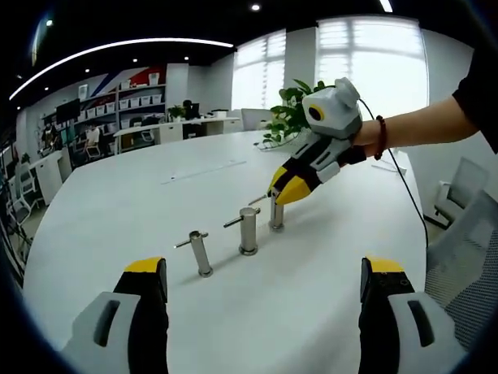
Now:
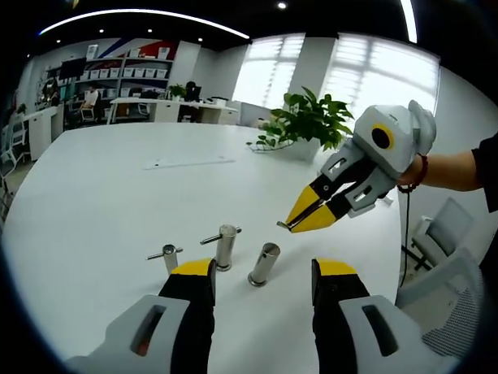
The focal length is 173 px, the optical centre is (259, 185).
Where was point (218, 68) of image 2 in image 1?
[210, 82]
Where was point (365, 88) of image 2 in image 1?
[355, 68]
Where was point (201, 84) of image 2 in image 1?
[198, 100]
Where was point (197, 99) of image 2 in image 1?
[198, 116]
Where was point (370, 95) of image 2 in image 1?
[362, 74]
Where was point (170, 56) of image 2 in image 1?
[161, 80]
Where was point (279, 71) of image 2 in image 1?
[271, 71]
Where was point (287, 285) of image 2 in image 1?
[315, 259]
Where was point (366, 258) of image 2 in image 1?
[389, 224]
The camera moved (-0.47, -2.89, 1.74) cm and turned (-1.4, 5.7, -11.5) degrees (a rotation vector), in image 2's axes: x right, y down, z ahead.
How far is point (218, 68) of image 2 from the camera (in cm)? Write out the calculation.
Same point in image 1: (210, 82)
Lens distortion: too large to triangulate
Depth by eye ≈ 458.0 cm
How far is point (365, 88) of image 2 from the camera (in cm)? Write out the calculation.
Same point in image 1: (355, 68)
Lens distortion: too large to triangulate
Depth by eye ≈ 188.6 cm
